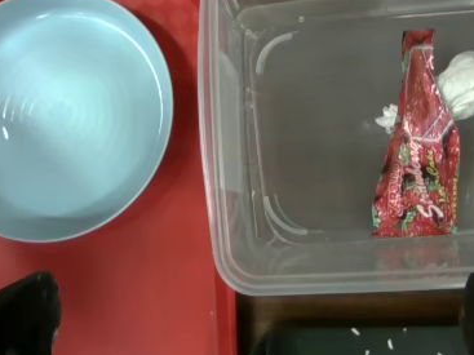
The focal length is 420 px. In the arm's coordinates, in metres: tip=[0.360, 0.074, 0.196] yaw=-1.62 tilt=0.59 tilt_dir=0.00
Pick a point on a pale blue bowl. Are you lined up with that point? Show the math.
Pale blue bowl: pixel (49, 100)
Going straight down, the gripper lands at: (270, 233)
Offset right in the image ≈ -0.167 m
Offset up in the image ≈ 0.098 m
Image right, in the arm's axes = (cos(yaw), sin(yaw)) = (cos(-1.62), sin(-1.62)) = (-0.049, -0.999)
Image up, in the arm's axes = (-sin(yaw), cos(yaw)) = (0.999, -0.049)
Move = offset right × image right + offset up × image up = -0.167 × (-0.049, -0.999) + 0.098 × (0.999, -0.049) = (0.106, 0.162) m
Goal = tip + move = (0.360, 0.074) + (0.106, 0.162) = (0.466, 0.236) m
Length of the move = √(0.106² + 0.162²) = 0.194 m
Lined up (within 0.02 m)? 0.194 ≥ 0.02, so no
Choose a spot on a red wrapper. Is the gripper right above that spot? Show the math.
Red wrapper: pixel (416, 192)
Going straight down, the gripper lands at: (270, 233)
Offset right in the image ≈ 0.095 m
Offset up in the image ≈ 0.028 m
Image right, in the arm's axes = (cos(yaw), sin(yaw)) = (cos(-1.62), sin(-1.62)) = (-0.049, -0.999)
Image up, in the arm's axes = (-sin(yaw), cos(yaw)) = (0.999, -0.049)
Move = offset right × image right + offset up × image up = 0.095 × (-0.049, -0.999) + 0.028 × (0.999, -0.049) = (0.023, -0.096) m
Goal = tip + move = (0.360, 0.074) + (0.023, -0.096) = (0.383, -0.022) m
Length of the move = √(0.023² + (-0.096)²) = 0.099 m
Lined up (within 0.02 m)? 0.099 ≥ 0.02, so no
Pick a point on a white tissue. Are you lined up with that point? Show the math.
White tissue: pixel (472, 80)
Going straight down, the gripper lands at: (270, 233)
Offset right in the image ≈ 0.130 m
Offset up in the image ≈ 0.099 m
Image right, in the arm's axes = (cos(yaw), sin(yaw)) = (cos(-1.62), sin(-1.62)) = (-0.049, -0.999)
Image up, in the arm's axes = (-sin(yaw), cos(yaw)) = (0.999, -0.049)
Move = offset right × image right + offset up × image up = 0.130 × (-0.049, -0.999) + 0.099 × (0.999, -0.049) = (0.093, -0.135) m
Goal = tip + move = (0.360, 0.074) + (0.093, -0.135) = (0.453, -0.061) m
Length of the move = √(0.093² + (-0.135)²) = 0.164 m
Lined up (within 0.02 m)? 0.164 ≥ 0.02, so no
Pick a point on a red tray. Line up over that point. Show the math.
Red tray: pixel (144, 292)
Going straight down, the gripper lands at: (270, 233)
Offset right in the image ≈ -0.089 m
Offset up in the image ≈ -0.041 m
Image right, in the arm's axes = (cos(yaw), sin(yaw)) = (cos(-1.62), sin(-1.62)) = (-0.049, -0.999)
Image up, in the arm's axes = (-sin(yaw), cos(yaw)) = (0.999, -0.049)
Move = offset right × image right + offset up × image up = -0.089 × (-0.049, -0.999) + (-0.041) × (0.999, -0.049) = (-0.037, 0.091) m
Goal = tip + move = (0.360, 0.074) + (-0.037, 0.091) = (0.323, 0.165) m
Length of the move = √((-0.037)² + 0.091²) = 0.098 m
Lined up before moving (within 0.02 m)? 0.098 ≥ 0.02, so no
